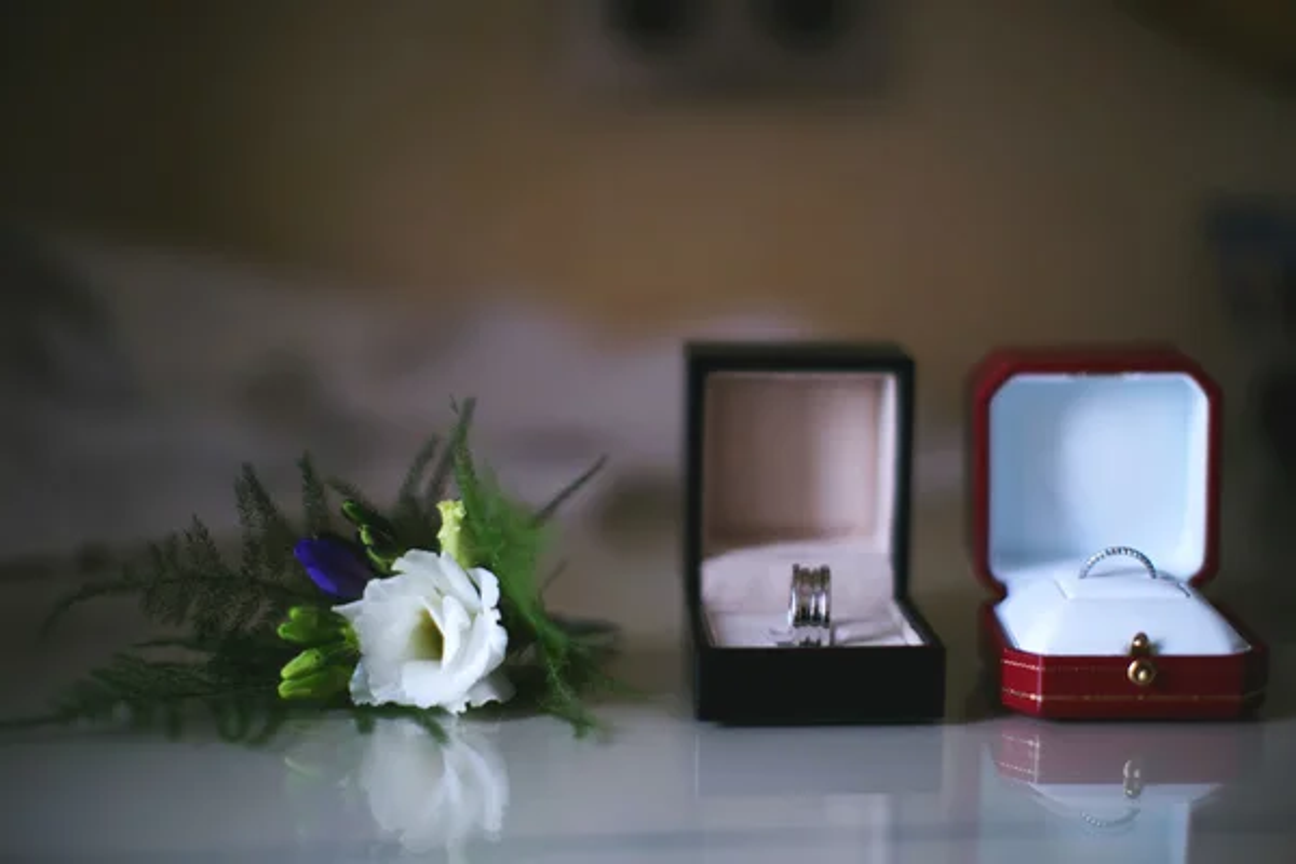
### Depth reading at the black box exterior @ (808, 666) (centimeters)?
59.6

### Please verify whether the lens is less than 30 cm from the white flower @ (428, 636). (yes/no)
No.

### What's the range from the camera to the boutonniere @ (351, 608) (centimeters)?
60.4

### Could you work out the distance between the spot at pixel (1053, 433) and the red leather box exterior @ (1107, 672) (centimeters)?
8.3

### The black box exterior @ (808, 666) from the boutonniere @ (351, 608), distance (centimeters)?
10.9

### Given 50 cm, is the red ring box @ (1094, 500) nearer the camera than that? (yes/no)
No.

### Camera-to-red leather box exterior @ (1107, 672) range (centimeters)?
60.3

